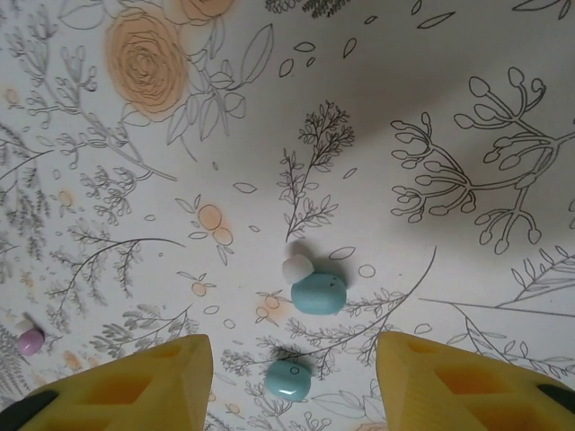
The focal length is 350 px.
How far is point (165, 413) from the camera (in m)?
0.063
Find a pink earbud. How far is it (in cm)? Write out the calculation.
Pixel: (30, 339)
Edge pixels: (30, 321), (31, 354)
Size in pixels = sqrt((31 - 30)**2 + (354 - 321)**2) = 33 px
True size ~ 2.4 cm
Depth = focal length * true size / size in pixels = 350 * 2.4 / 33 = 25.5 cm
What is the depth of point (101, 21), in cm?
13.5
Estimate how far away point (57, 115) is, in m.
0.165
